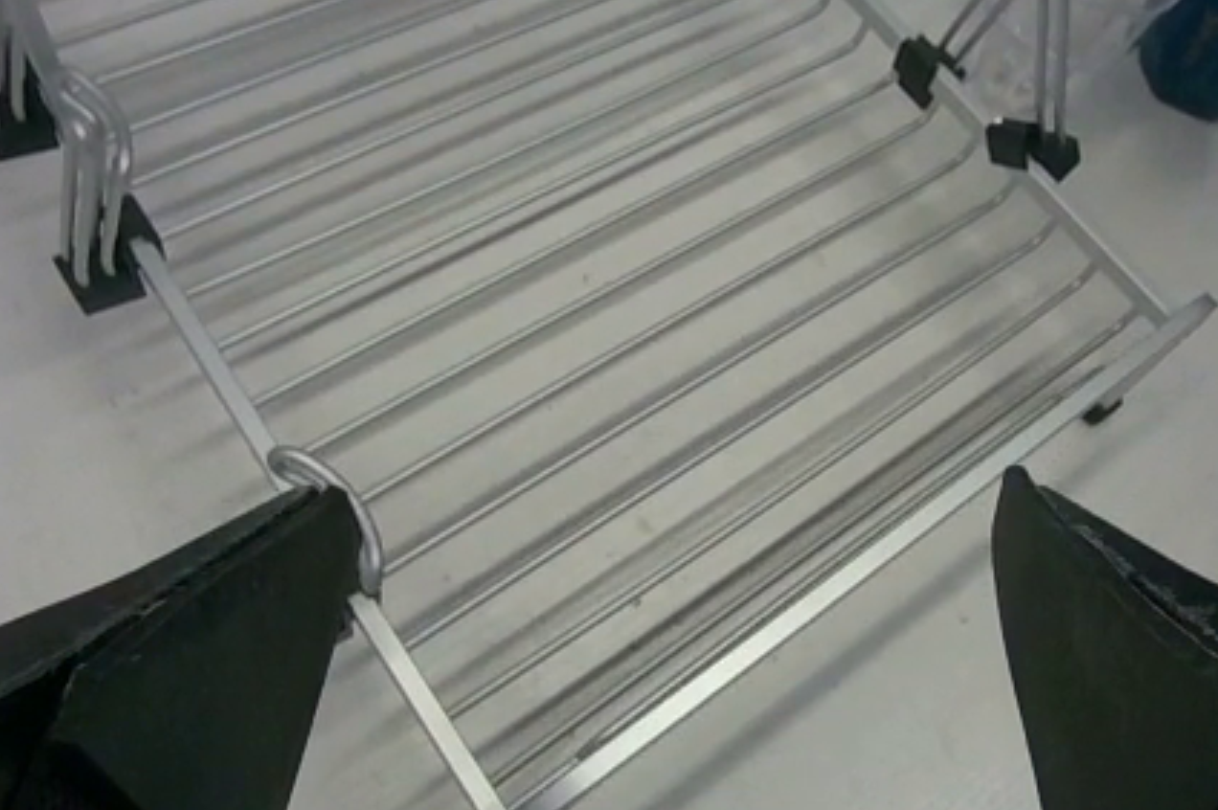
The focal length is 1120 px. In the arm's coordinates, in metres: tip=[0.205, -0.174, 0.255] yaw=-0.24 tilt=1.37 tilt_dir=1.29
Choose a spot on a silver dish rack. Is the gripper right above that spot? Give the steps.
Silver dish rack: at (567, 231)
Spot straight below the gripper: (565, 762)
Gap right in the picture ≈ -0.006 m
Gap up in the picture ≈ 0.229 m
Picture right, in the arm's axes = (cos(yaw), sin(yaw)) = (cos(-0.24), sin(-0.24)) = (0.971, -0.238)
Picture up, in the arm's axes = (-sin(yaw), cos(yaw)) = (0.238, 0.971)
Move = gap right · picture right + gap up · picture up = -0.006 · (0.971, -0.238) + 0.229 · (0.238, 0.971) = (0.049, 0.224) m
Goal = tip + move = (0.205, -0.174) + (0.049, 0.224) = (0.254, 0.050) m
Length of the move = √(0.049² + 0.224²) = 0.229 m
Lined up (within 0.02 m)? 0.229 ≥ 0.02, so no
